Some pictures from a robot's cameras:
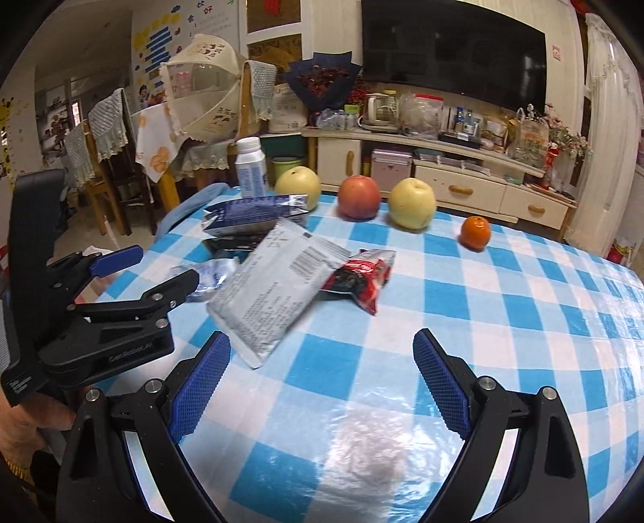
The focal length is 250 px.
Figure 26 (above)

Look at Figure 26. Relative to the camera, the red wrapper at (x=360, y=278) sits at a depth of 24.4cm.
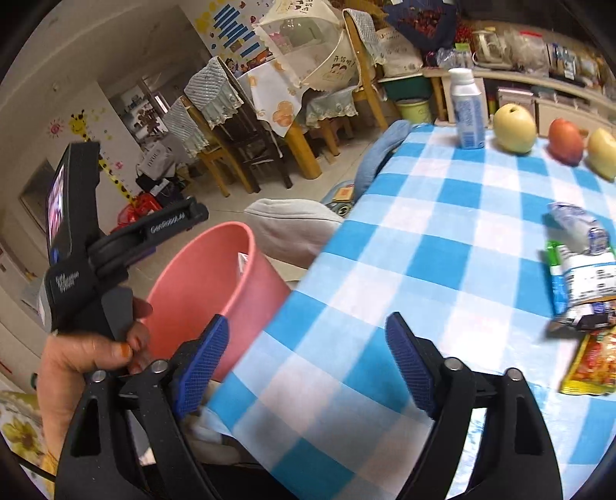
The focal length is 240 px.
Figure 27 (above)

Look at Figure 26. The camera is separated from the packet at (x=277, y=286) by 22.9cm.
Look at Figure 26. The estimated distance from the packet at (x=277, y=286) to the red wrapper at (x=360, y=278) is 8.1cm.
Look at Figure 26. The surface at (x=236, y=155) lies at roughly 134.4cm from the camera.
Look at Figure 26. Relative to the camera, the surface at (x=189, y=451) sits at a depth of 13.4cm.
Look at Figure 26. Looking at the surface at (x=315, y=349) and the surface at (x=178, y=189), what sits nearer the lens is the surface at (x=315, y=349).
